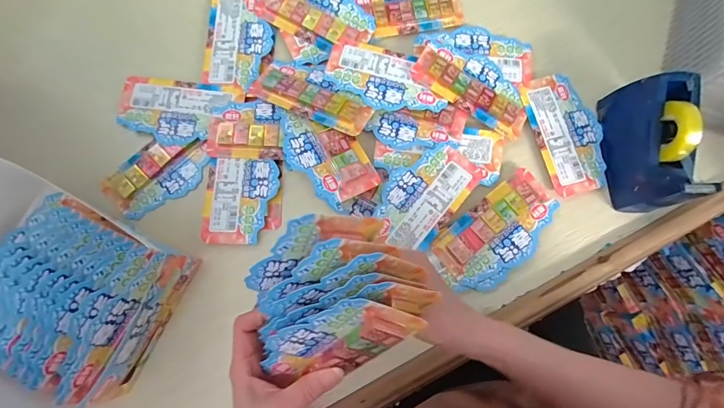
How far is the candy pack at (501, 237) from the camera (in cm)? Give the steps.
Endpoints: (444, 278), (550, 192)
Real size ~ 15.1 cm
Size in the image = sqrt((550 - 444)**2 + (278 - 192)**2) = 136 px
Focal length ~ 370 px
Depth = focal length * real size / size in the image = 370 * 15.1 / 136 = 41.1 cm
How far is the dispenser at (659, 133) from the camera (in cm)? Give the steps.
Endpoints: (644, 78), (668, 206)
Real size ~ 13.9 cm
Size in the image = sqrt((668 - 644)**2 + (206 - 78)**2) = 130 px
Depth = focal length * real size / size in the image = 370 * 13.9 / 130 = 39.6 cm
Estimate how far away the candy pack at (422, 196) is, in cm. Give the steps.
Endpoints: (385, 241), (469, 160)
Real size ~ 13.1 cm
Size in the image = sqrt((469 - 385)**2 + (241 - 160)**2) = 117 px
Depth = focal length * real size / size in the image = 370 * 13.1 / 117 = 41.4 cm
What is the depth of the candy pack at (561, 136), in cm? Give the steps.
Endpoints: (547, 75), (589, 190)
Real size ~ 14.6 cm
Size in the image = sqrt((589 - 547)**2 + (190 - 75)**2) = 122 px
Depth = focal length * real size / size in the image = 370 * 14.6 / 122 = 44.3 cm
